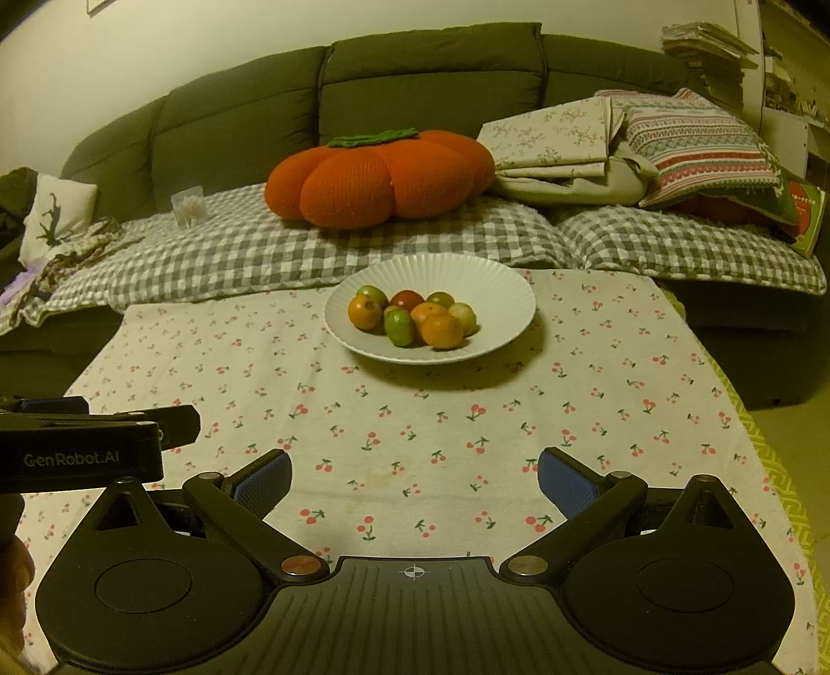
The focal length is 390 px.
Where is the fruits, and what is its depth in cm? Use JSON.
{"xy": [410, 317], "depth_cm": 35.6}
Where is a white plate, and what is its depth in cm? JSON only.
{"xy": [498, 291], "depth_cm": 41.3}
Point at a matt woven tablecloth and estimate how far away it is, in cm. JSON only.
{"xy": [415, 416], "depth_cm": 31.4}
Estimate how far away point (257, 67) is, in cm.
83.8
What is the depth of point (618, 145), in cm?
56.1
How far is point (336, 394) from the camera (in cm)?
34.5
